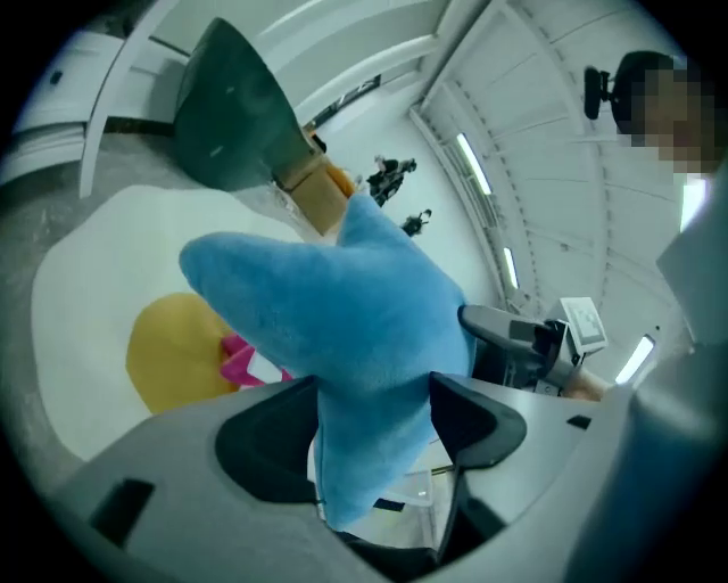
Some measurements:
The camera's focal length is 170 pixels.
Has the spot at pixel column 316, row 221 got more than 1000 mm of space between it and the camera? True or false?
True

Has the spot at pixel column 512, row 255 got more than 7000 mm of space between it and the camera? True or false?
False

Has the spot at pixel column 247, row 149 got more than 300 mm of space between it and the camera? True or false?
True

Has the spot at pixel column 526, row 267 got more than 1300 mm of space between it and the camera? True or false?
True

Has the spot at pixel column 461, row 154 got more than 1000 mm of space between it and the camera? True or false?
True

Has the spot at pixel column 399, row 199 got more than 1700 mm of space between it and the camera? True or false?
True

